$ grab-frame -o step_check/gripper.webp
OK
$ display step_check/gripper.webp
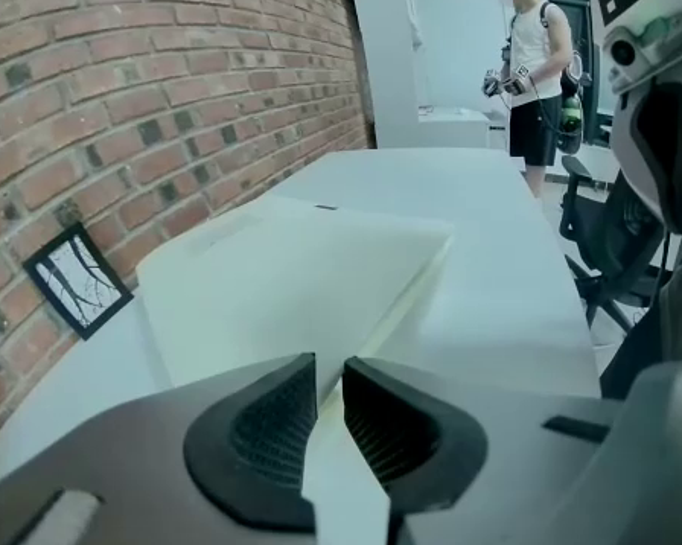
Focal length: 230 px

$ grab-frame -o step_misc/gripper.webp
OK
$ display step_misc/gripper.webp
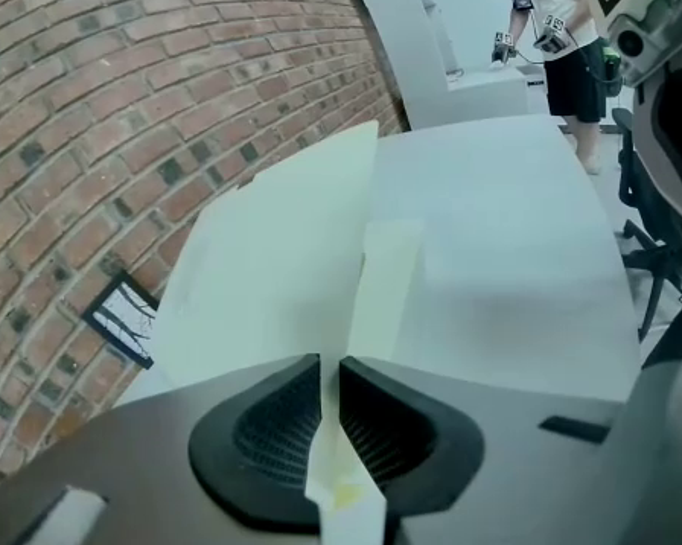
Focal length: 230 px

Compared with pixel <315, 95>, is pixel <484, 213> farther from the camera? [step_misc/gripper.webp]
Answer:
nope
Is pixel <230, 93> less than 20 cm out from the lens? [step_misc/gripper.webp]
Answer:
nope
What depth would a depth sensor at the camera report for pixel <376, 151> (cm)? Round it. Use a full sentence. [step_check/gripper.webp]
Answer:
Seen from the camera, pixel <376, 151> lies at a depth of 70 cm.
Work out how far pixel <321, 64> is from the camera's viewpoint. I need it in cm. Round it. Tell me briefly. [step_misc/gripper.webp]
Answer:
Pixel <321, 64> is at a depth of 60 cm.
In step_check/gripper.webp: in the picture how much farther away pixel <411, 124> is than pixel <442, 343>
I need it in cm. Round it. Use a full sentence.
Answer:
Compared with pixel <442, 343>, pixel <411, 124> is farther from the lens by 85 cm.
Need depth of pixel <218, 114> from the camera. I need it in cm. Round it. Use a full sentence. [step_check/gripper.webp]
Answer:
The distance between the camera and pixel <218, 114> comes out to 40 cm.
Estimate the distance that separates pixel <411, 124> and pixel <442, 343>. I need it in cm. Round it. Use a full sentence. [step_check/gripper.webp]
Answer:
Taking depth into account, pixel <411, 124> and pixel <442, 343> are 123 cm apart.
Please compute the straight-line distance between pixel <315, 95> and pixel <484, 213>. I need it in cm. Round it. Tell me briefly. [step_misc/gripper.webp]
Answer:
The distance from pixel <315, 95> to pixel <484, 213> is 64 cm.
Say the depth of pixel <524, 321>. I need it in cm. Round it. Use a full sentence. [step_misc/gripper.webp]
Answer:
Relative to the camera, pixel <524, 321> sits at a depth of 18 cm.
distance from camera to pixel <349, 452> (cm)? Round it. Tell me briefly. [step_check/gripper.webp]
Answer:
The range from the camera to pixel <349, 452> is 14 cm.
